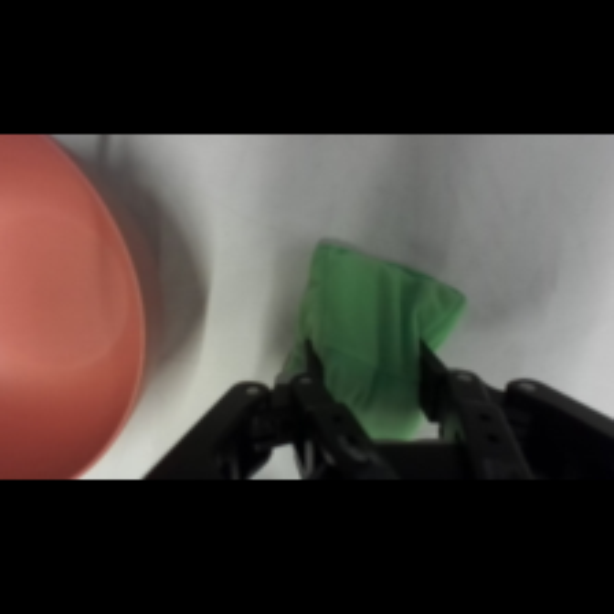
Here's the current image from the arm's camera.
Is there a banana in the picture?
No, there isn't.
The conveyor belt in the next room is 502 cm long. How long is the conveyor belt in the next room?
The conveyor belt in the next room is 502 cm long.
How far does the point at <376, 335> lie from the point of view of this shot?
14.2 cm or so.
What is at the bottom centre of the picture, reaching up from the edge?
A black robotic gripper
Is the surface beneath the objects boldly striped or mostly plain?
The surface is mostly plain, with soft shadows across it.
